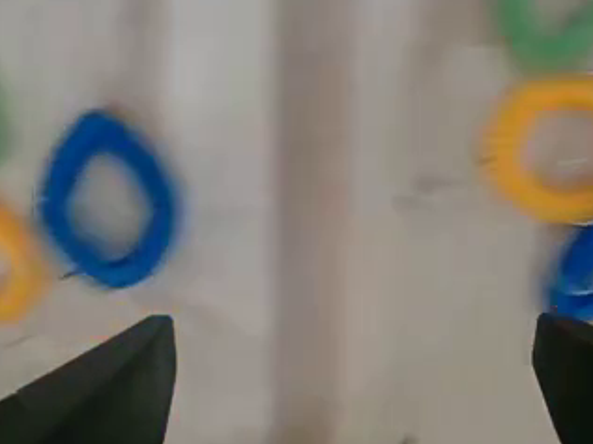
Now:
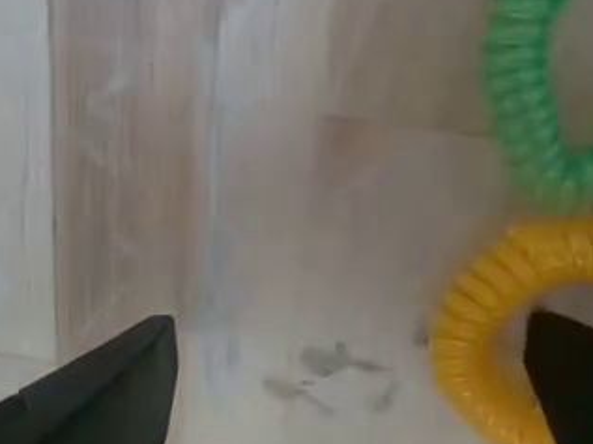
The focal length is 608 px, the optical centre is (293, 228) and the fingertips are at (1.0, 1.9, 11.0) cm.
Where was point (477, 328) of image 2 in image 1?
[506, 152]
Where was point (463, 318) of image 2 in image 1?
[497, 148]
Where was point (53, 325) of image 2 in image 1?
[267, 185]
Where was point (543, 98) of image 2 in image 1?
[527, 13]
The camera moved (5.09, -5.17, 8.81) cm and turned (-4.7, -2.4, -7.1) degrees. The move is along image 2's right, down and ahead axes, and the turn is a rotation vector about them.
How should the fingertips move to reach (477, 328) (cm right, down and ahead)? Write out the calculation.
Same point in image 1: (506, 152)
Lens distortion: small
Corrected for the turn = (506, 152) rotated by (4.7, 2.4, 7.1) degrees = (549, 129)
Shift in y = 129 - 328 = -199 px
Pixels from centre = 129 - 228 = -99 px
Depth = (focal length * move down - pixels from centre * move ahead) / shift = (608 * (-5.17) - (-99) * 8.81) / (-199) = (-3143.36 - (-872.19)) / (-199) = -2271.17 / (-199) = 11.4 cm
Right of the camera = (x - centre x) * depth / focal length = (477 - 293) * 11.4 / 608 = 3.4 cm
Down from the camera = (y - centre y) * depth / focal length = (328 - 228) * 11.4 / 608 = 1.9 cm
Offset = (right, down, depth) - fingertips = (3.4, 1.9, 11.4) - (1.0, 1.9, 11.0) = (2.4, 0.0, 0.4) cm
Between the fingers? maybe
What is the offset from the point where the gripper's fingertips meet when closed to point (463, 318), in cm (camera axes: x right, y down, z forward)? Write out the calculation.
Same point in image 1: (497, 148)
Lens distortion: small
Corrected for the turn = (497, 148) rotated by (4.7, 2.4, 7.1) degrees = (540, 123)
Shift in y = 123 - 318 = -195 px
Pixels from centre = 123 - 228 = -105 px
Depth = (focal length * move down - pixels from centre * move ahead) / shift = (608 * (-5.17) - (-105) * 8.81) / (-195) = (-3143.36 - (-925.05)) / (-195) = -2218.31 / (-195) = 11.4 cm
Right of the camera = (x - centre x) * depth / focal length = (463 - 293) * 11.4 / 608 = 3.2 cm
Down from the camera = (y - centre y) * depth / focal length = (318 - 228) * 11.4 / 608 = 1.7 cm
Offset = (right, down, depth) - fingertips = (3.2, 1.7, 11.4) - (1.0, 1.9, 11.0) = (2.2, -0.2, 0.4) cm
Between the fingers? maybe
